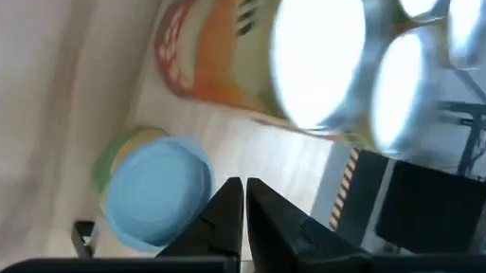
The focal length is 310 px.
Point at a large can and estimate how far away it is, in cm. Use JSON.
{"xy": [270, 47], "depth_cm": 10.4}
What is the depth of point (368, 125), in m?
0.147
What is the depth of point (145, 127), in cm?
18.6
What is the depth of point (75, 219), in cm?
21.9
